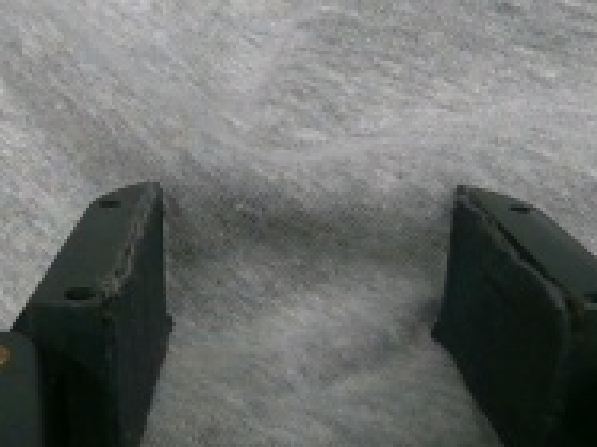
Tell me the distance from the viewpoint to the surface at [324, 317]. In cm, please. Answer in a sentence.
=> The camera is 9.7 cm from the surface at [324, 317].
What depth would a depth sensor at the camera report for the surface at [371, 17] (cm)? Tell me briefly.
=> Roughly 11.6 cm from the viewpoint.
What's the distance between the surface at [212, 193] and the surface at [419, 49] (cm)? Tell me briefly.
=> About 4.3 cm, straight-line.
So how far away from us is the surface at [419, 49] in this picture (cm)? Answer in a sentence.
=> It's about 11.5 cm away.
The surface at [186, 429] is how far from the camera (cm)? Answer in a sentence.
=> It's 8.9 cm away.
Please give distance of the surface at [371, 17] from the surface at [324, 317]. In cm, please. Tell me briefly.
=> ~5.1 cm
